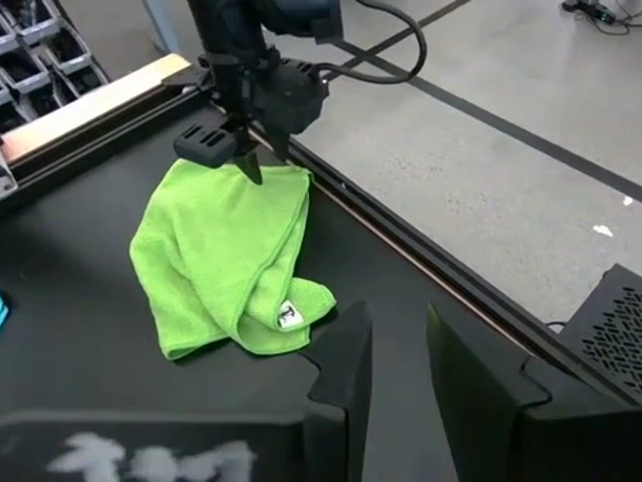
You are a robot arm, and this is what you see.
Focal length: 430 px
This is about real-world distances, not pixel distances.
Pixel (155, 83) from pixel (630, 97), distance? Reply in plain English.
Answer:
Best guess: 192.7 centimeters.
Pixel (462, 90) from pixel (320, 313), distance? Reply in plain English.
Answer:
Best guess: 184.6 centimeters.
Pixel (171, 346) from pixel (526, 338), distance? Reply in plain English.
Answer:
Best guess: 31.5 centimeters.
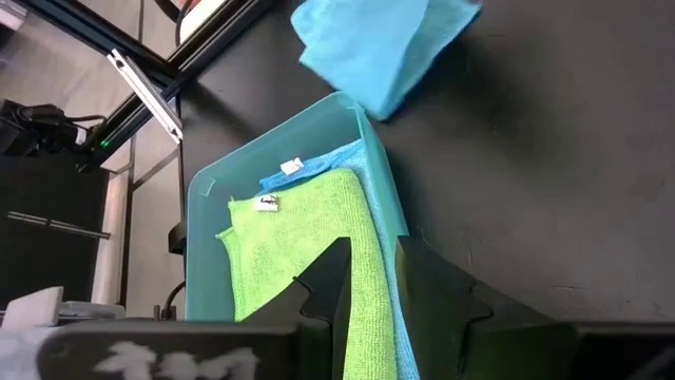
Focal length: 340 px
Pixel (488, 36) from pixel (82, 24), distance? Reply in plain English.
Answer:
Best guess: 48.9 centimeters.
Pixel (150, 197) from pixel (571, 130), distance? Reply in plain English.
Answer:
Best guess: 246.8 centimeters.
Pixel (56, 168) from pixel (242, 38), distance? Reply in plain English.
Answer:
Best guess: 251.3 centimeters.
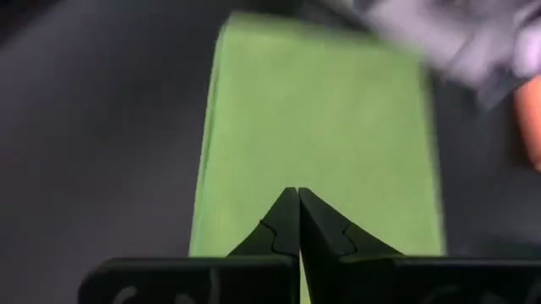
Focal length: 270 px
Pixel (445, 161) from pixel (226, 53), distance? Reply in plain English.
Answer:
Best guess: 21.5 centimeters.
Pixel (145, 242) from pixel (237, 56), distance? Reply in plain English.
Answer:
Best guess: 16.7 centimeters.
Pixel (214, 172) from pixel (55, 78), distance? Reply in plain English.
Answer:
Best guess: 15.5 centimeters.
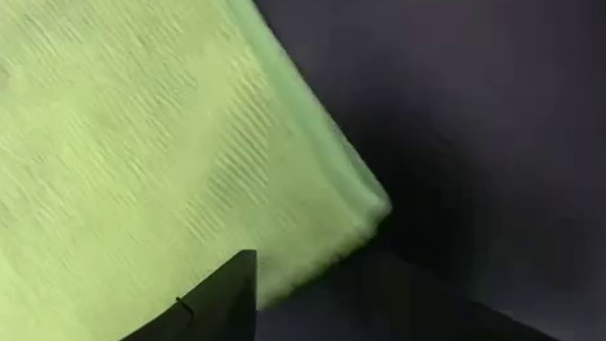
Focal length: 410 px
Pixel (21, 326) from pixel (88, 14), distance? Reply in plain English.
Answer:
Best guess: 10.2 centimeters.
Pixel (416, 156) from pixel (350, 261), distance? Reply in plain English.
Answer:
Best guess: 3.4 centimeters.
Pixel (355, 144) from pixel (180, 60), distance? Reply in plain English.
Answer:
Best guess: 5.3 centimeters.
